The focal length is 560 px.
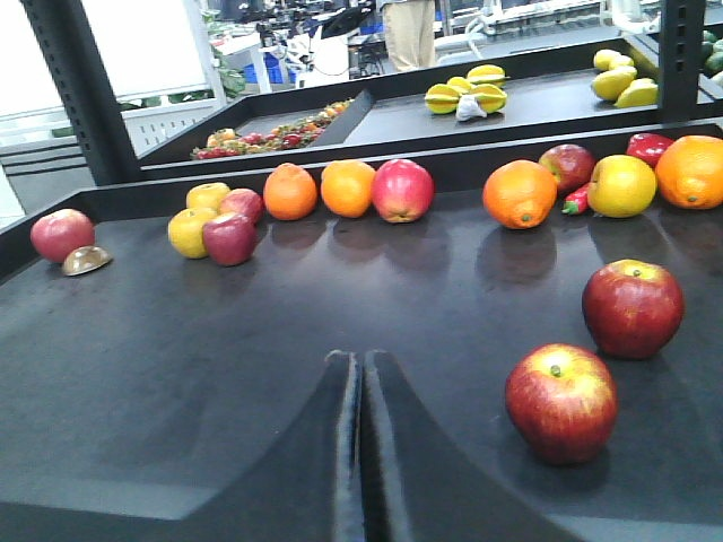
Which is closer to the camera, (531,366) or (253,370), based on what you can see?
(531,366)

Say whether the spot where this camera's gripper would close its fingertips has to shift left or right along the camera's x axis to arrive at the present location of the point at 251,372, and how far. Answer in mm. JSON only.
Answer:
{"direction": "left", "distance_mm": 113}

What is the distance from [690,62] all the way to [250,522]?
0.950 meters

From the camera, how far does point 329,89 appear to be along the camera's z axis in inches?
69.59

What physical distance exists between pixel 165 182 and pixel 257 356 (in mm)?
602

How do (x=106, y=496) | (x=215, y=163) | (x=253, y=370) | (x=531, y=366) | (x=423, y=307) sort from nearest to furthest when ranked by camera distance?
1. (x=531, y=366)
2. (x=106, y=496)
3. (x=253, y=370)
4. (x=423, y=307)
5. (x=215, y=163)

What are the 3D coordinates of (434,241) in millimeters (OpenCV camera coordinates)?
(108, -20, 797)

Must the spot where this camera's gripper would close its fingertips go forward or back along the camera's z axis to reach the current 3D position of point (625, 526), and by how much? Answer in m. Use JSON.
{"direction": "forward", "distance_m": 0.238}

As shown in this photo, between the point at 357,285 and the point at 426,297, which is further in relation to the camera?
the point at 357,285

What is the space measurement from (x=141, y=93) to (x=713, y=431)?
180.4cm

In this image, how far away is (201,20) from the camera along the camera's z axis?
1.677 meters

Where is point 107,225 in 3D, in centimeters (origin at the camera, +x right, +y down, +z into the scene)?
(-50.8, -6.1, 113.8)

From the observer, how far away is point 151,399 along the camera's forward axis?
57.8 centimetres

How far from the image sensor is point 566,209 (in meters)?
0.768

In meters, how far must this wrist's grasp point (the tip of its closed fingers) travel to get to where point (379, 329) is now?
0.499

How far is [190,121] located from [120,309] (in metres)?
1.192

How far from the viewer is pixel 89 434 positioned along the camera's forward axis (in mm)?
545

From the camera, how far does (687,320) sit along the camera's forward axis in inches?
20.97

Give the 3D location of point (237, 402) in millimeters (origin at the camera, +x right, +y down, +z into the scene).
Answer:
(-118, 144, 548)

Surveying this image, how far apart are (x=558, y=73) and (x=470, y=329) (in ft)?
4.111

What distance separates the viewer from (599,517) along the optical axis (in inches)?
14.47

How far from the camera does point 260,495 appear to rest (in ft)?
0.219

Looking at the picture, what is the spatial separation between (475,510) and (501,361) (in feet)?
1.588

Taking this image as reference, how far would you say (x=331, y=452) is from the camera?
0.078 metres

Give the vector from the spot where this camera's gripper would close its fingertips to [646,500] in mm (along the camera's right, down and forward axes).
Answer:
(190, 133, 252)

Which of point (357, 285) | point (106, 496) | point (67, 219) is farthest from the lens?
point (67, 219)

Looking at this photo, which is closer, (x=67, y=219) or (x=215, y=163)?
(x=67, y=219)
